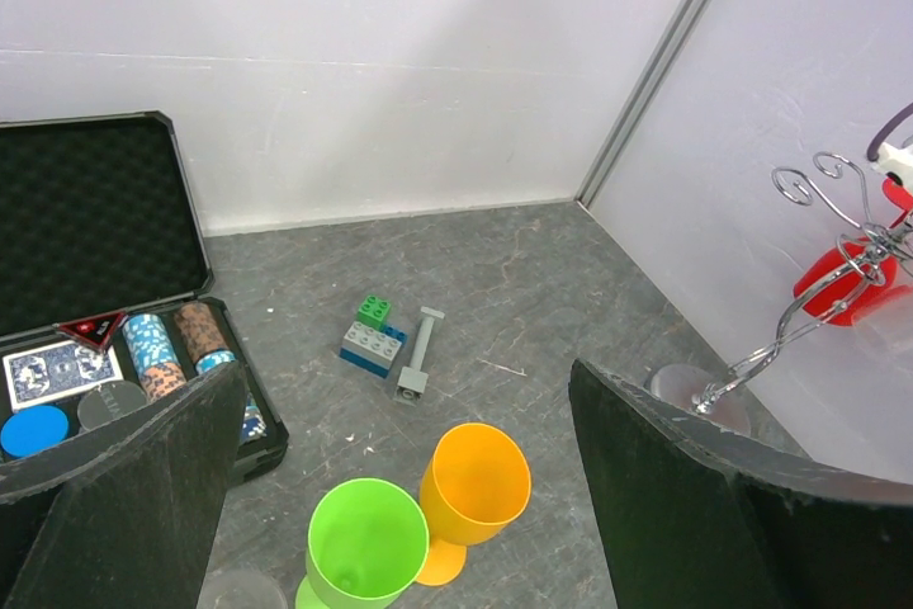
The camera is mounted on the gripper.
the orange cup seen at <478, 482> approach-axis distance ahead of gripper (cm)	10.7
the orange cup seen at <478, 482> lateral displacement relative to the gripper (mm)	56 right
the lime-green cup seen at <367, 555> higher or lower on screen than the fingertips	lower
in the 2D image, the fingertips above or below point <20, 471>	above
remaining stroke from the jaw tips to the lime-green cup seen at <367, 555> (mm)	47
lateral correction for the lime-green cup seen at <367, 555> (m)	0.040 left
